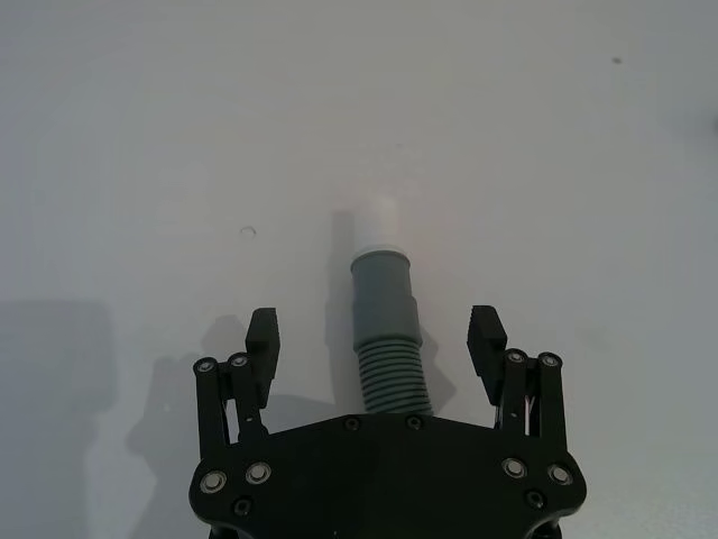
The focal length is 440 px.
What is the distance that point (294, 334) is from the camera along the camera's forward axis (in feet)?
0.650

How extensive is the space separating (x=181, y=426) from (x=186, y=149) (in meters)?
0.139

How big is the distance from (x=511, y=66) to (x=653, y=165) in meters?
0.102

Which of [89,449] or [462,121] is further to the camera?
[462,121]

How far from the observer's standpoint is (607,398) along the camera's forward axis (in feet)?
0.605

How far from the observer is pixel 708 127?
0.865 feet

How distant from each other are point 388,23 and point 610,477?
0.282 meters

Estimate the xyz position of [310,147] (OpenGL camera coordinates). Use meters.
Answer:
(-0.026, 0.066, -0.236)

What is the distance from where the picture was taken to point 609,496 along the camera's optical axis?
0.558 feet

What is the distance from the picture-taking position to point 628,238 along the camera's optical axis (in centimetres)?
21.9

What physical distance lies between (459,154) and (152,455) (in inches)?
7.97

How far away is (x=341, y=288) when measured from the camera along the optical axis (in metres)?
0.209

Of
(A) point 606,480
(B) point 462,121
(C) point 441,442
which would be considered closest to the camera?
(C) point 441,442

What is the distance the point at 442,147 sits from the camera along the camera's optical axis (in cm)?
23.8

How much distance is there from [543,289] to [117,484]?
0.646ft

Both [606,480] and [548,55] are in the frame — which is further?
[548,55]

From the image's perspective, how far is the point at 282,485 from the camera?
10.9cm

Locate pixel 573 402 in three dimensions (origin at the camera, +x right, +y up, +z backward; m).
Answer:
(0.090, -0.055, -0.184)

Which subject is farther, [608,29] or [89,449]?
[608,29]

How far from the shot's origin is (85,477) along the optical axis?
17.0cm

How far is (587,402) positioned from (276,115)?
0.683 feet

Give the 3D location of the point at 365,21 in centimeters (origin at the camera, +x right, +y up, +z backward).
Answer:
(0.5, 16.3, -28.7)

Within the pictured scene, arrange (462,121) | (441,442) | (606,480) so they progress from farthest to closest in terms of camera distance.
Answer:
(462,121)
(606,480)
(441,442)
